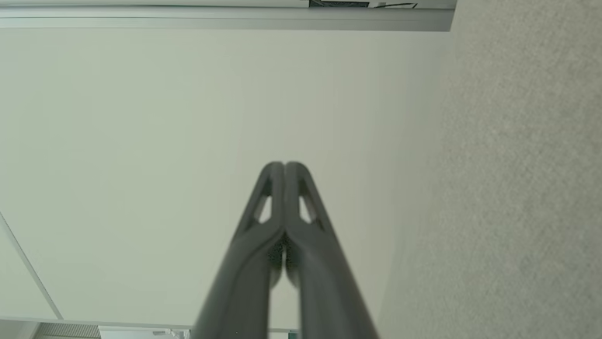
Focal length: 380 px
In this image, which is closer: the surface at x=43, y=62 or the surface at x=571, y=183?
Answer:
The surface at x=571, y=183.
Is the surface at x=142, y=320 farther from the camera than the surface at x=539, y=92, or is it the other way around?
Answer:
The surface at x=142, y=320.
Camera-to-surface at x=543, y=264 range? Round it.
Answer:
About 21 cm.
What's the depth of the surface at x=94, y=49 in this frame? Round it.
Answer:
About 66 cm.
Calculate the distance from the surface at x=404, y=271 to the surface at x=43, y=62. Round it.
Answer:
About 72 cm.
Say the depth of the surface at x=404, y=271. Round it.
Answer:
About 48 cm.
